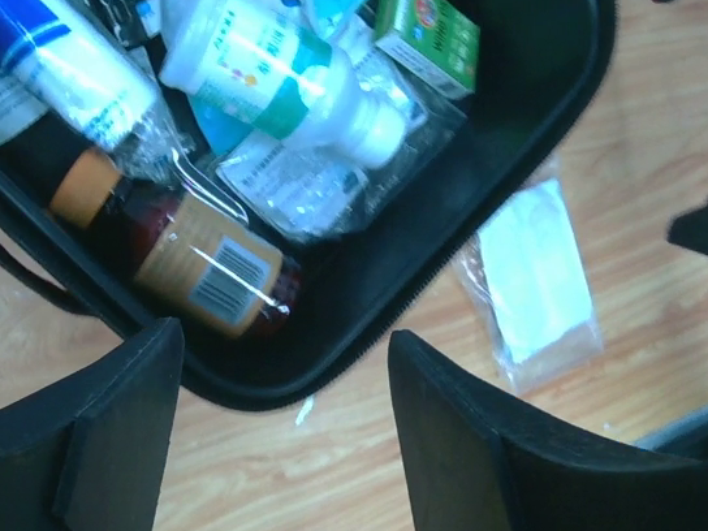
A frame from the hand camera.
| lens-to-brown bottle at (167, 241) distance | 0.207 metres. |
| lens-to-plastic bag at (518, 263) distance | 0.319 metres. |
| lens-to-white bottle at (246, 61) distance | 0.205 metres. |
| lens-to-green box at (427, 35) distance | 0.249 metres. |
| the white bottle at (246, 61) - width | 0.041 metres. |
